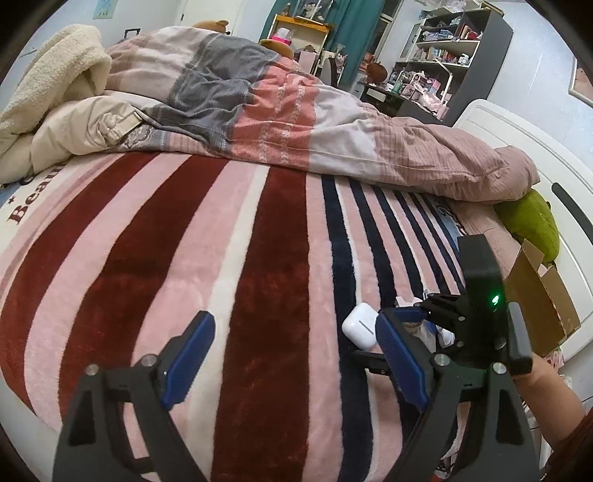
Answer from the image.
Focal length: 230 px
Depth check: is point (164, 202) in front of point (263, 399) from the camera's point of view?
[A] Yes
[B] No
B
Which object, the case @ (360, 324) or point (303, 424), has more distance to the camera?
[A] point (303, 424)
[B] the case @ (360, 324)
B
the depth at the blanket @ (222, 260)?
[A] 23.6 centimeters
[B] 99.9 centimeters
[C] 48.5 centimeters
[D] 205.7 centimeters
A
